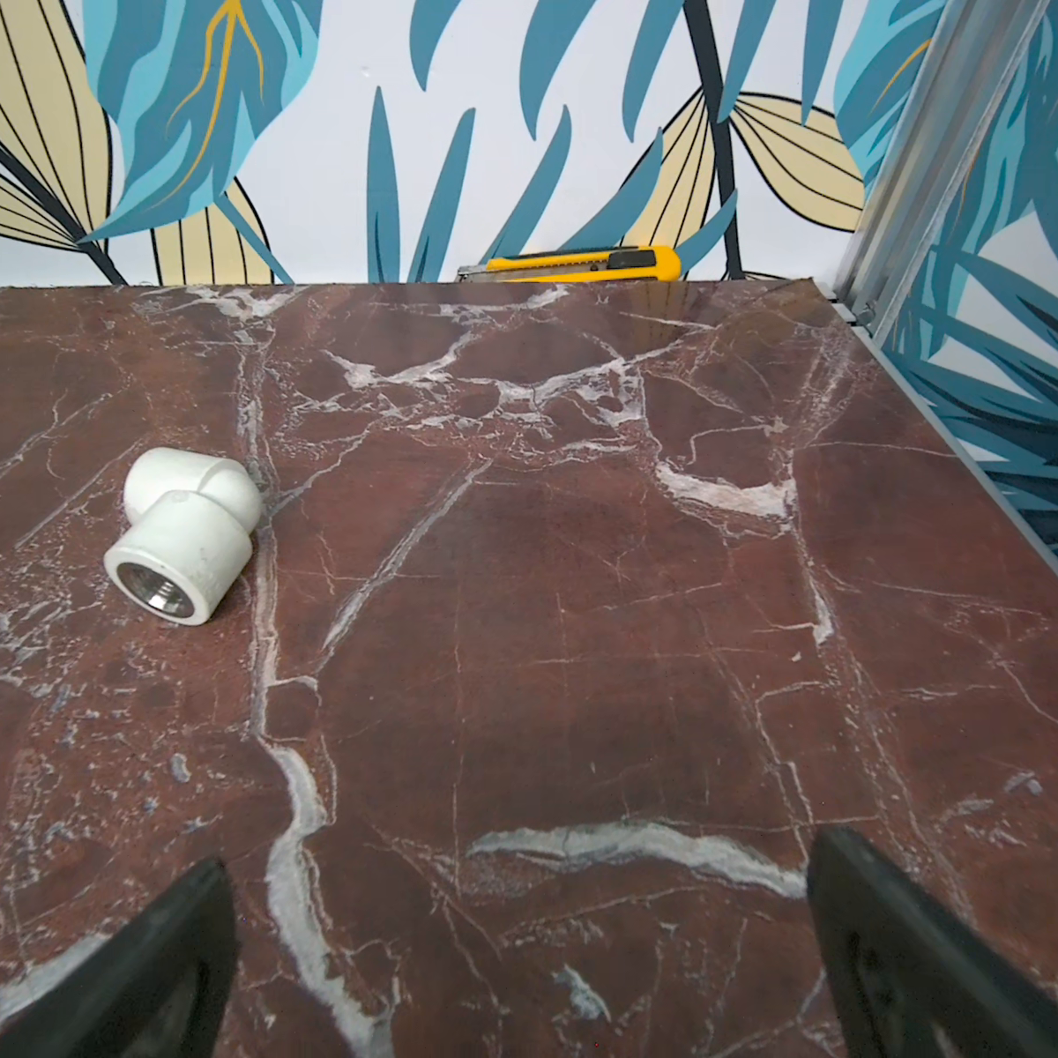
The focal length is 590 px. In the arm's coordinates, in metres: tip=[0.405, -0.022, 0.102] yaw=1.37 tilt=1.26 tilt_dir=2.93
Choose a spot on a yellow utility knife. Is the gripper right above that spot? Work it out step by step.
Yellow utility knife: at (623, 262)
Going straight down, the gripper lands at: (514, 983)
Gap right in the picture ≈ 0.068 m
Gap up in the picture ≈ 0.385 m
Picture right, in the arm's axes = (cos(yaw), sin(yaw)) = (cos(1.37), sin(1.37)) = (0.199, 0.980)
Picture up, in the arm's axes = (-sin(yaw), cos(yaw)) = (-0.980, 0.199)
Move = gap right · picture right + gap up · picture up = 0.068 · (0.199, 0.980) + 0.385 · (-0.980, 0.199) = (-0.364, 0.143) m
New position = tip + move = (0.405, -0.022) + (-0.364, 0.143) = (0.041, 0.121) m
Length of the move = √((-0.364)² + 0.143²) = 0.391 m
Lined up (within 0.02 m)? 0.391 ≥ 0.02, so no
